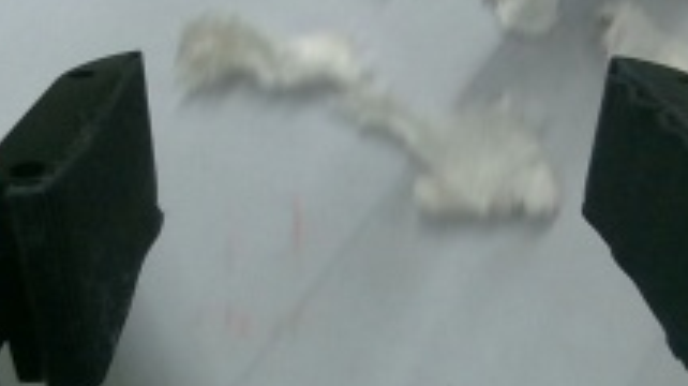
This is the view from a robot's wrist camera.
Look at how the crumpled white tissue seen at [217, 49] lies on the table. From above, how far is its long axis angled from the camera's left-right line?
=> approx. 1 degree
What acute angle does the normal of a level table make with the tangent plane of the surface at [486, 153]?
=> approx. 88 degrees
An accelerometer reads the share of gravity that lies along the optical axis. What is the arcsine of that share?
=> approx. 64 degrees
